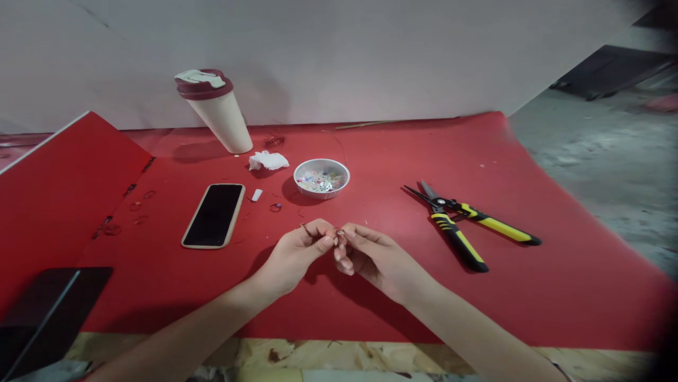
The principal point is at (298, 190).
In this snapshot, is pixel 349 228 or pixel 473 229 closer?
pixel 349 228

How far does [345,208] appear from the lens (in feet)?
1.029

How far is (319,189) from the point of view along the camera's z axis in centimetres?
33.6

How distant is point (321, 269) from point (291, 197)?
0.556 feet

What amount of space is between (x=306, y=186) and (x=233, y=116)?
228 millimetres

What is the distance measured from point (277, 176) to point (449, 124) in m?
0.484

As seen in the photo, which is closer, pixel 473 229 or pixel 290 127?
pixel 473 229

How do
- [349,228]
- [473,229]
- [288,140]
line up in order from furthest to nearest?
[288,140] > [473,229] > [349,228]

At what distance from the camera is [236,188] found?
34.4 centimetres

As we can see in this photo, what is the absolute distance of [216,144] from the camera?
0.449 m

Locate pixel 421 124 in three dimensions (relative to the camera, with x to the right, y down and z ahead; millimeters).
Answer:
(330, -235, 453)

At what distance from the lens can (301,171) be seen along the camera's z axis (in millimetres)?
356

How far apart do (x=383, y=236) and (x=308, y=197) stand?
164 millimetres

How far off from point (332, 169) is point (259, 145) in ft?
0.699

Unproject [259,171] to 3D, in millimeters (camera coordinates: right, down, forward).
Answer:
(-89, -55, 383)

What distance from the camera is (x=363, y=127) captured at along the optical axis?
0.464 metres

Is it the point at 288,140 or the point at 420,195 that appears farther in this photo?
the point at 288,140

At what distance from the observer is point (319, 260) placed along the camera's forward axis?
0.264 m

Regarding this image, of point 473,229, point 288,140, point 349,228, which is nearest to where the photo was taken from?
point 349,228

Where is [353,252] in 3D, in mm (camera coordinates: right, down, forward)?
(70, 105, 213)

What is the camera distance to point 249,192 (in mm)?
347

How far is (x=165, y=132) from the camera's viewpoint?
1.591 ft

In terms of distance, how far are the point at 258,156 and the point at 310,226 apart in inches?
9.13
